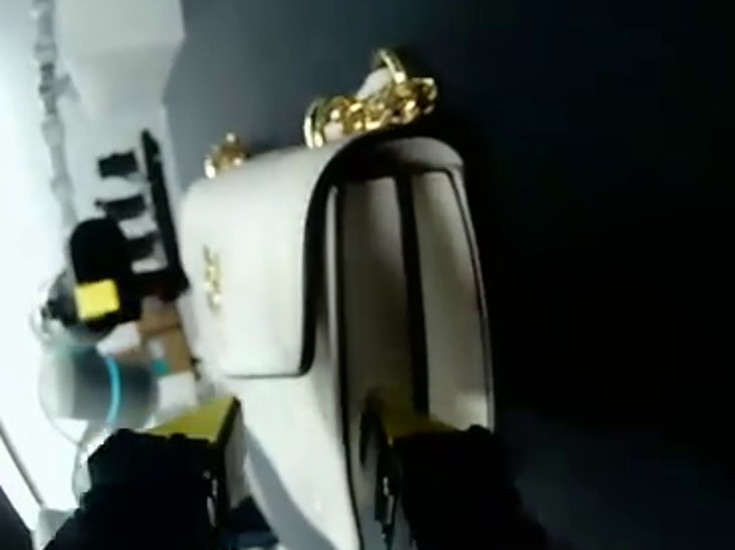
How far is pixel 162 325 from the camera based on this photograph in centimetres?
245.9

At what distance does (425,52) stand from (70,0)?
44.8 cm

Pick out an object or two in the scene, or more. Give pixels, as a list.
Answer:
- gold chain (369, 106)

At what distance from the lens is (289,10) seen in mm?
176

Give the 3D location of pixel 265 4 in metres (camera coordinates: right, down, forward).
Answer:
(-0.052, -0.150, 0.196)

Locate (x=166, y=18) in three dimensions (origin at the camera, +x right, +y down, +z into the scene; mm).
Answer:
(-216, -285, 369)

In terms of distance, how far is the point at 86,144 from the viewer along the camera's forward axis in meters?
2.130

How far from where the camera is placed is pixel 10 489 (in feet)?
6.493

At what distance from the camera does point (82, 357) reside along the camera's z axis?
1.489 feet

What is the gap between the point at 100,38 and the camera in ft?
1.103

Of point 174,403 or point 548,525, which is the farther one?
point 174,403

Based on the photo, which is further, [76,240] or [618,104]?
[76,240]

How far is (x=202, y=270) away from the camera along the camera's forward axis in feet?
0.614

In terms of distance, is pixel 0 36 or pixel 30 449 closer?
pixel 0 36

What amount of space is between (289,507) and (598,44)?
2.053 feet

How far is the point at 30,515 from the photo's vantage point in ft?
6.718

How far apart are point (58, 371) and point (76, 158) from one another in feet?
7.607
